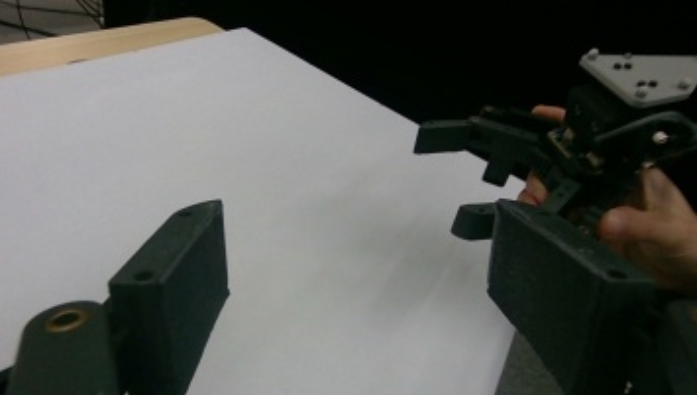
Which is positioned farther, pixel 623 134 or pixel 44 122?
pixel 44 122

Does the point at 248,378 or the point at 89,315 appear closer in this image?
the point at 89,315

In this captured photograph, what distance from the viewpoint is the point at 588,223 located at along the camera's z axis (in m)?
0.264

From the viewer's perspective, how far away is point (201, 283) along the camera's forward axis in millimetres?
83

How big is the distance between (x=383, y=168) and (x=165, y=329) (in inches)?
16.19

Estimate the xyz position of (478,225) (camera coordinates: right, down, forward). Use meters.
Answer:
(0.072, 0.015, 0.241)

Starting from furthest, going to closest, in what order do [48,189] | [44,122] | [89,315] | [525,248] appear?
[44,122], [48,189], [525,248], [89,315]

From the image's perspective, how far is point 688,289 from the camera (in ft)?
0.924

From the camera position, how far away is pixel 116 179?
0.336 m

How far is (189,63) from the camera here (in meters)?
0.506

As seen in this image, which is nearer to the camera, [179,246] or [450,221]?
[179,246]

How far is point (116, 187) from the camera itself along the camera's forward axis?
1.084 ft

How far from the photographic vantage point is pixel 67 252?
0.896ft

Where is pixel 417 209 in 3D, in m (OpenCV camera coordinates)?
(0.068, 0.012, 0.432)

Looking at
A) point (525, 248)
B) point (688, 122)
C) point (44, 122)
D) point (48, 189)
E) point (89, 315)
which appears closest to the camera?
point (89, 315)

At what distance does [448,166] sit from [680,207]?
0.263 m

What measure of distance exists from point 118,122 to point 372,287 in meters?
0.281

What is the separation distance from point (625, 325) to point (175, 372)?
74 mm

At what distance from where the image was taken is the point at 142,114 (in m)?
0.408

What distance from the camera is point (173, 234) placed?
8.2 cm

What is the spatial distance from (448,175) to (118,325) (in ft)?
1.529

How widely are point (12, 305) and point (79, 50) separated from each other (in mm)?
367

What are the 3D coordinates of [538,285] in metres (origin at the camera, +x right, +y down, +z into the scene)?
(0.036, 0.017, 0.082)
